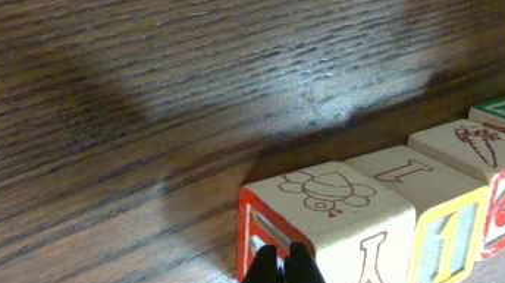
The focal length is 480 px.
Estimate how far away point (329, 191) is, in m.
0.114
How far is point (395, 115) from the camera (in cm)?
14.4
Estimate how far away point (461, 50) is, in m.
0.154
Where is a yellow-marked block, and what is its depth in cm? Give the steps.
Pixel: (448, 195)
Endpoints: (408, 148), (458, 281)
Apparent size = √((458 - 408)² + (281 - 148)²) = 142 px
Real size ≈ 3.9 cm
Depth = focal length × real size / apparent size = 480 × 3.9 / 142 = 13.2 cm
